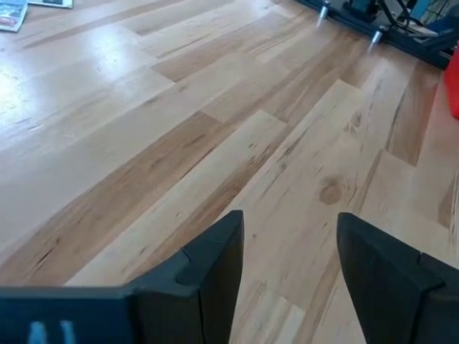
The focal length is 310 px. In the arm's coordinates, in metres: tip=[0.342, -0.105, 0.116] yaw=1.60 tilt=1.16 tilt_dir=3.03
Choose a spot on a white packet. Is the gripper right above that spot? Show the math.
White packet: pixel (10, 15)
Spot straight below the gripper: (228, 333)
Gap right in the picture ≈ -0.274 m
Gap up in the picture ≈ 0.299 m
Picture right, in the arm's axes = (cos(yaw), sin(yaw)) = (cos(1.60), sin(1.60)) = (-0.029, 1.000)
Picture up, in the arm's axes = (-sin(yaw), cos(yaw)) = (-1.000, -0.029)
Move = gap right * picture right + gap up * picture up = -0.274 * (-0.029, 1.000) + 0.299 * (-1.000, -0.029) = (-0.291, -0.283) m
New position = tip + move = (0.342, -0.105) + (-0.291, -0.283) = (0.051, -0.388) m
Length of the move = sqrt((-0.291)^2 + (-0.283)^2) = 0.406 m
Lined up (within 0.02 m)? 0.406 >= 0.02, so no
